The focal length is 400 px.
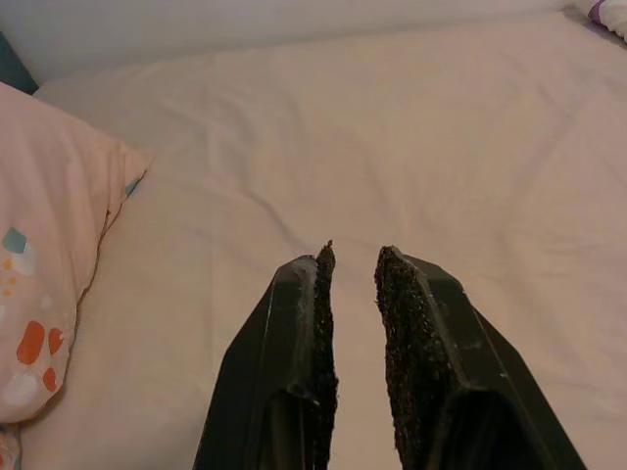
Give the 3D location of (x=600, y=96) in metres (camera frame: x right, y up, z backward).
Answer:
(0.440, 0.207, -0.603)

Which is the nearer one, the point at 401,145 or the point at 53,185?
the point at 53,185

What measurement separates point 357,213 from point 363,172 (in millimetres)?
75

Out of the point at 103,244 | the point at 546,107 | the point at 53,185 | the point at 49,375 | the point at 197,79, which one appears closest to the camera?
the point at 49,375

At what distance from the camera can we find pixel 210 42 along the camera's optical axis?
2.763ft

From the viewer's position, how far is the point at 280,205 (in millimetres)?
503

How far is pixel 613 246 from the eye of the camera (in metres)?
0.42

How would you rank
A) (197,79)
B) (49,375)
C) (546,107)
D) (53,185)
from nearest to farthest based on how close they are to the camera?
(49,375), (53,185), (546,107), (197,79)

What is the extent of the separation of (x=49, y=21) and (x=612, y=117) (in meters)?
1.04

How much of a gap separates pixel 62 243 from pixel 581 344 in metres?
0.51

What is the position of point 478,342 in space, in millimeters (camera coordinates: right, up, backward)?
(27, -19, -65)

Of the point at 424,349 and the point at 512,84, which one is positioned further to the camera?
the point at 512,84

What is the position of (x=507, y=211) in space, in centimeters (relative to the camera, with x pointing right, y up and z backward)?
(22.9, 2.2, -46.3)

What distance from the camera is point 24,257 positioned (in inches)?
14.15

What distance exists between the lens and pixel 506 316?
379mm

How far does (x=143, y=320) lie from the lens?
1.377 ft

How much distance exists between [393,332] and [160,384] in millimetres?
351

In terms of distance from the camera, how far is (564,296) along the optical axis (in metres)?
0.39

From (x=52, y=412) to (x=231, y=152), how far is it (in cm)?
38.0

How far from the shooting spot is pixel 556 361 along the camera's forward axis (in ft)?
1.15

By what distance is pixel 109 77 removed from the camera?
0.83m

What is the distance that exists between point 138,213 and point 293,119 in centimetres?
27.2

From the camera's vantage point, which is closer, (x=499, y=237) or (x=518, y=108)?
(x=499, y=237)
